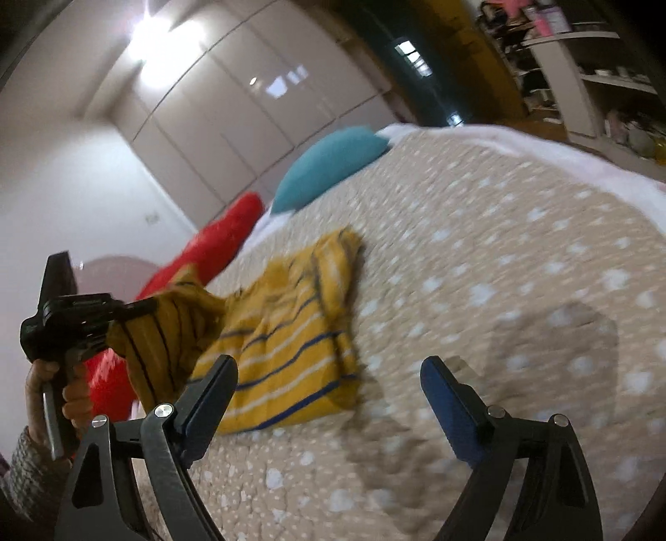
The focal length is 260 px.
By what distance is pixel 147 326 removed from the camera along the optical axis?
0.781ft

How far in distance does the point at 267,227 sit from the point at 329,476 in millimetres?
891

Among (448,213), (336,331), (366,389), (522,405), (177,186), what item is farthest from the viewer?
(177,186)

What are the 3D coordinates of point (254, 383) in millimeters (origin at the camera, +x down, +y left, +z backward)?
(76, 57, -180)

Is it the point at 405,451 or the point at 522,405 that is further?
the point at 405,451

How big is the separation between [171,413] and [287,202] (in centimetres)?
78.0

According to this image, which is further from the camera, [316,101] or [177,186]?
[177,186]

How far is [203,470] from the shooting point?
172mm

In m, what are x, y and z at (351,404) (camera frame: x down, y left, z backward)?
(0.077, -0.014, -0.151)

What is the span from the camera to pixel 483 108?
2.006 m

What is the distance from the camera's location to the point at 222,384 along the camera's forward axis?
9.3cm

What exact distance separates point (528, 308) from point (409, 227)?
172mm

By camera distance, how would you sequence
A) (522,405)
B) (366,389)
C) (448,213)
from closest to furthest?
(522,405), (366,389), (448,213)

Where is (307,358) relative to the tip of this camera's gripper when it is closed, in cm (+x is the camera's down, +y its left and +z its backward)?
(1.4, 1.6, -3.8)

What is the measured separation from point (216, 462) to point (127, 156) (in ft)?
9.676

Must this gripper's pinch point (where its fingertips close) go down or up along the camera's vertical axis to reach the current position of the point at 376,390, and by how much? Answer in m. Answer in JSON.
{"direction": "down", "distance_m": 0.030}

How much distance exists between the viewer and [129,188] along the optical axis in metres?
1.729

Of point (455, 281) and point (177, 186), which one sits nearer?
point (455, 281)

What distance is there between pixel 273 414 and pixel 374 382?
7.0cm

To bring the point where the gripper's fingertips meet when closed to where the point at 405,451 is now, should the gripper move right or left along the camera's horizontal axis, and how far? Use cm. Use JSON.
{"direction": "right", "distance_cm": 3.8}

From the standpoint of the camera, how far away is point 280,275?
1.028 feet

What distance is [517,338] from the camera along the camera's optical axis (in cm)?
11.0

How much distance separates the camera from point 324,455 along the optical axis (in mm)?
134

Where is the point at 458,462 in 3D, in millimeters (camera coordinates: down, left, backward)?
(83, -60, -86)

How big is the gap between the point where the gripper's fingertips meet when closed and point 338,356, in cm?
3.9

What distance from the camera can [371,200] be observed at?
15.67 inches

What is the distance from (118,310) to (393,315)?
10.41 inches
